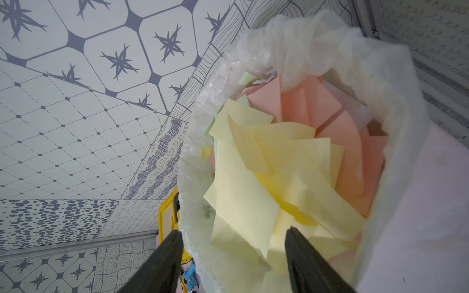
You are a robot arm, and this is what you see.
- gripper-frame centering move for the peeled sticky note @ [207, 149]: 3.9 centimetres to the left / 3.2 centimetres down.
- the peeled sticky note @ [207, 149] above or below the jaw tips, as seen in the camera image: Above.
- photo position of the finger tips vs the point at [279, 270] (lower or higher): Higher.
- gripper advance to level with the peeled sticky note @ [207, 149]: 16.1 centimetres.
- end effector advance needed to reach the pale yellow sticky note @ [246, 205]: 2.9 centimetres.
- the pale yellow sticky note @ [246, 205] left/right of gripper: Right.
